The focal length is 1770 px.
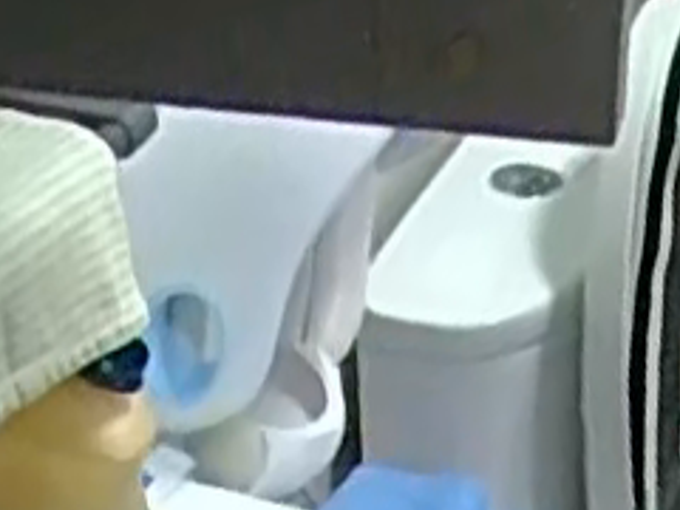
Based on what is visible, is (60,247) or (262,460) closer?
(60,247)

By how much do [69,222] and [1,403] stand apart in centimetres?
6.9

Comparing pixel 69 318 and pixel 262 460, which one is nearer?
pixel 69 318

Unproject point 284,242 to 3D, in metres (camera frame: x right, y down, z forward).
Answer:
(-0.026, -0.006, 0.833)

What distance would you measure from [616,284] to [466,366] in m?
0.106

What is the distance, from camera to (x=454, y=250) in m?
1.293

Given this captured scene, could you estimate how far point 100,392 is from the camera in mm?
647

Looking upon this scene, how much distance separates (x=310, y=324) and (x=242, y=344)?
113 mm

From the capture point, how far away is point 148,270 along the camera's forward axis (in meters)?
0.766

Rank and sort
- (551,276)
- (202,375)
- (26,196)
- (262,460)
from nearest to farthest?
(26,196), (202,375), (262,460), (551,276)

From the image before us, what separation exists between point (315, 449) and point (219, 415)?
0.120 meters

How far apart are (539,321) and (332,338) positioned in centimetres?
18.0

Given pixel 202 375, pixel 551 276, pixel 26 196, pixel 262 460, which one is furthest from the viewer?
pixel 551 276

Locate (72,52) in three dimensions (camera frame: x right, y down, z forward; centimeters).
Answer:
(-8.6, -6.5, 56.7)

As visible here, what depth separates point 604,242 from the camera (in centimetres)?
110.7

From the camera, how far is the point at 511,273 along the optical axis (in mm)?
1352

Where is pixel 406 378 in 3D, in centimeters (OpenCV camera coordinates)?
(4.2, 7.8, 112.4)

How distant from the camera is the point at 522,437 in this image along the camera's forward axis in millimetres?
1184

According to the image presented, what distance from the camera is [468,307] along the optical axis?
1346mm

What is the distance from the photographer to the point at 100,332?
617 mm

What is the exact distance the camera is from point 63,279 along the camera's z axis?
1.970 feet

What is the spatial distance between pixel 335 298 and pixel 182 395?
150 mm
